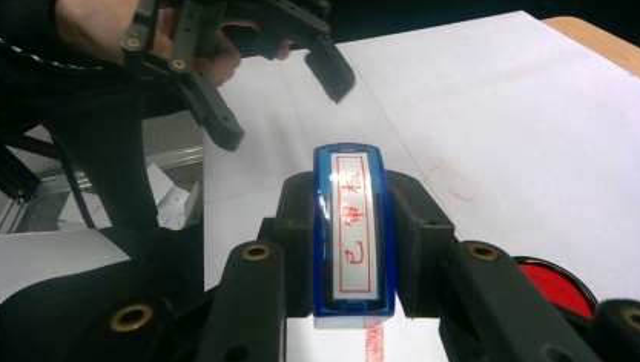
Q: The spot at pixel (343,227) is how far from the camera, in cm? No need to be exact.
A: 8 centimeters
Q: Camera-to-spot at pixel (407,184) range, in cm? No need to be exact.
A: 9 centimeters
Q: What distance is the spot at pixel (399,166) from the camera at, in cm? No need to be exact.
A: 31 centimeters
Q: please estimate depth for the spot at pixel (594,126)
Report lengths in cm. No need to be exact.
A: 33 centimeters
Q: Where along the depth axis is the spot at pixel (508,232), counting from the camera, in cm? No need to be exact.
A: 26 centimeters
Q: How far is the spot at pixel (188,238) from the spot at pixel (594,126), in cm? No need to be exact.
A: 43 centimeters
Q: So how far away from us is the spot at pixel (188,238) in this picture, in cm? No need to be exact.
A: 35 centimeters
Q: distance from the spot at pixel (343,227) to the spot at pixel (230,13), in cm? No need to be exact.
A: 19 centimeters
